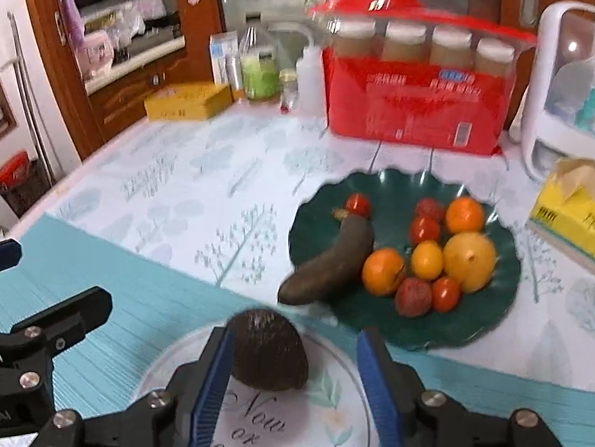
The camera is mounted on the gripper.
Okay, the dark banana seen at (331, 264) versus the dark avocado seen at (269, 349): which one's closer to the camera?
dark avocado

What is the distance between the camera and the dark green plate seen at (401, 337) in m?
0.248

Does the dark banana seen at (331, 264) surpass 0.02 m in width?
yes

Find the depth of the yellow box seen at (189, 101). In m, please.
0.596

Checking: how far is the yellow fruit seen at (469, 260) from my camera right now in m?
0.260

